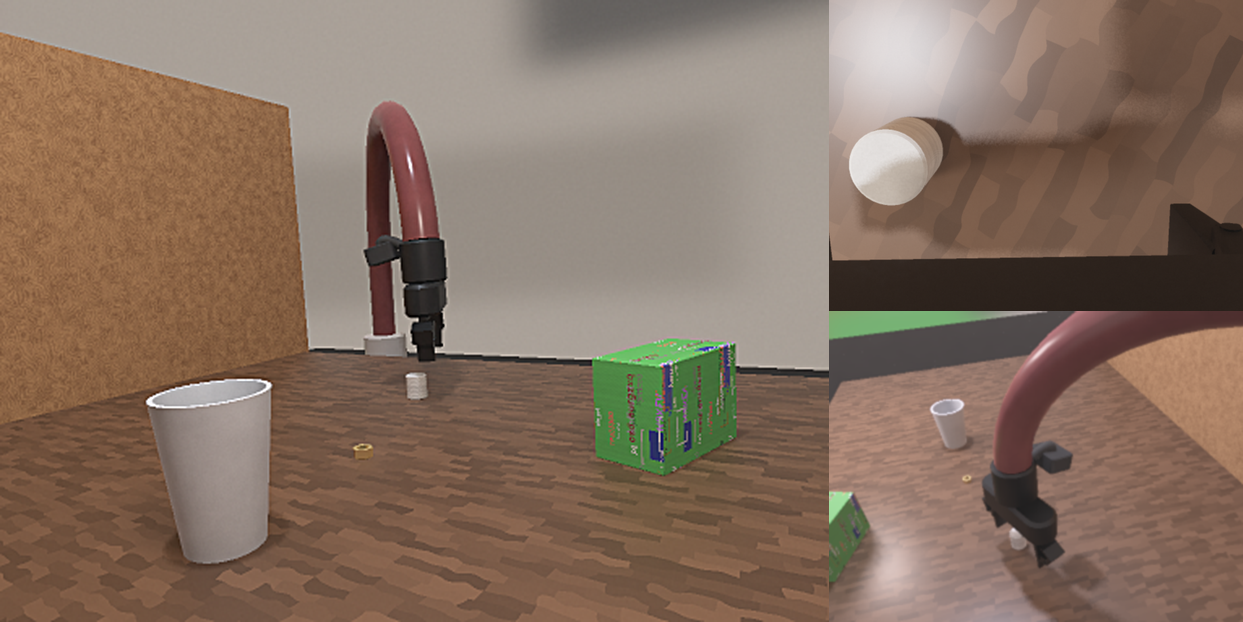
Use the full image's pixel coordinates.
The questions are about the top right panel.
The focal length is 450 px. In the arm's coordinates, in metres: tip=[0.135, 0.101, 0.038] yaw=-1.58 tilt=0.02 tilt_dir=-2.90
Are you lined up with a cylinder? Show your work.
Cylinder: pixel (895, 160)
Going straight down, the gripper lands at: (1006, 189)
Gap right in the image ~ -0.033 m
Gap up in the image ~ 0.021 m
Image right, in the arm's axes = (cos(yaw), sin(yaw)) = (cos(-1.58), sin(-1.58)) = (-0.009, -1.000)
Image up, in the arm's axes = (-sin(yaw), cos(yaw)) = (1.000, -0.009)
Move = gap right * image right + gap up * image up = -0.033 * (-0.009, -1.000) + 0.021 * (1.000, -0.009) = (0.021, 0.033) m
Goal = tip + move = (0.135, 0.101) + (0.021, 0.033) = (0.156, 0.134) m
Length of the move = sqrt(0.021**2 + 0.033**2) = 0.039 m
Lined up (within 0.02 m)? 0.039 >= 0.02, so no
